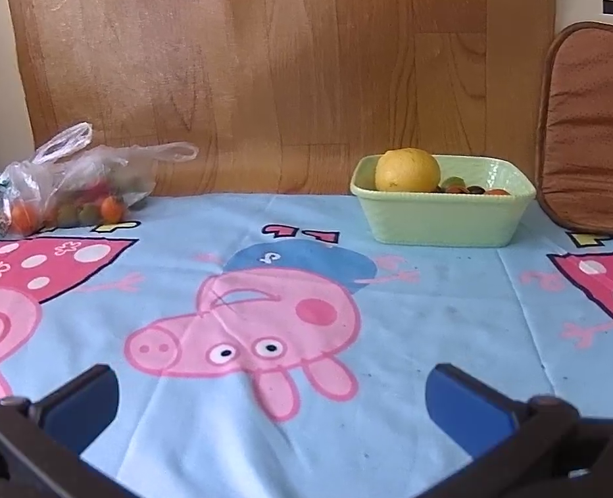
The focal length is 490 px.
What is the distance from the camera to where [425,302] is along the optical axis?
0.350m

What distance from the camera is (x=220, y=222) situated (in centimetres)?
51.8

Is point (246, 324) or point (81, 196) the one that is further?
point (81, 196)

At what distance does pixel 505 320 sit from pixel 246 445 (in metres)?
0.196

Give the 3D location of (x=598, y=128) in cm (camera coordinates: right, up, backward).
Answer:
(37.0, 15.2, -52.7)

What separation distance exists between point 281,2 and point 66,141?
0.321 metres

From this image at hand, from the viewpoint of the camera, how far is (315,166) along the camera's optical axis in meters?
0.632

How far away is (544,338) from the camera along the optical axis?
0.975 ft

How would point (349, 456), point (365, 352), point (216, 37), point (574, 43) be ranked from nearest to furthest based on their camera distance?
point (349, 456), point (365, 352), point (574, 43), point (216, 37)

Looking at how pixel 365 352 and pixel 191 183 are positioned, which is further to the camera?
pixel 191 183

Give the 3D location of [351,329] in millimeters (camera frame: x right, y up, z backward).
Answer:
(31, -54, -327)

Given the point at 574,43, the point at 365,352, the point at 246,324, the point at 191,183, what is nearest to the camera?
the point at 365,352

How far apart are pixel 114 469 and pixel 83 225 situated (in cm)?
38.6

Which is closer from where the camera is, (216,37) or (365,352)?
(365,352)

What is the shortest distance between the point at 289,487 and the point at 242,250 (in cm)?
26.7

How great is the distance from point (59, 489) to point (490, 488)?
6.4cm

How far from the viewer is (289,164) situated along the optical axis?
0.637 m

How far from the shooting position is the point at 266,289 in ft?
1.247

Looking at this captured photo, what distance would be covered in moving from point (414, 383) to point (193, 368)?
136 mm

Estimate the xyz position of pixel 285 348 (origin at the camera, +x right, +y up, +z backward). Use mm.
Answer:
(-13, -64, -310)

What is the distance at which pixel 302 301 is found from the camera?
36.1cm

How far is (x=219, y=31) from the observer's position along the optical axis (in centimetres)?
57.3

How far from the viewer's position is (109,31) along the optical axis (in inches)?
23.42
